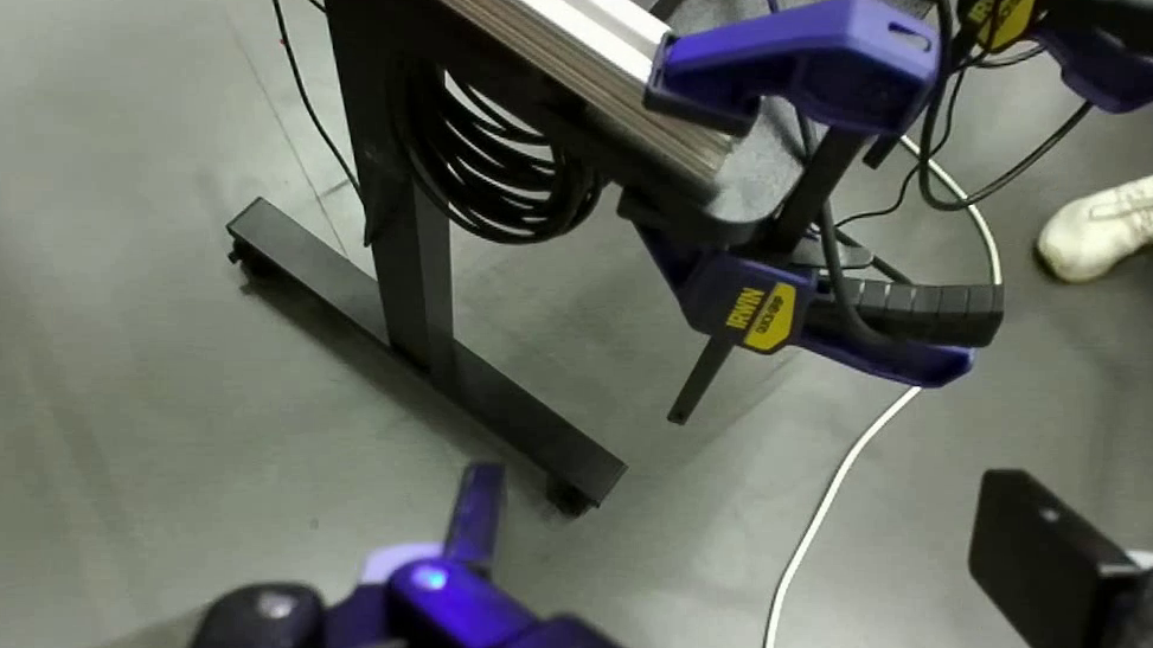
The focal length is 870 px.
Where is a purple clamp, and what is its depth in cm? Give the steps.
Location: (845, 55)
Endpoints: (692, 34), (938, 77)
Span in pixels = √((938 − 692)² + (77 − 34)²) = 250 px
True span ≈ 7.3 cm
Depth = focal length × true span / span in pixels = 870 × 7.3 / 250 = 25.4 cm
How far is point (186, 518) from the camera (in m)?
1.023
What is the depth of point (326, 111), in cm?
121.8
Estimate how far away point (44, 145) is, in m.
1.150
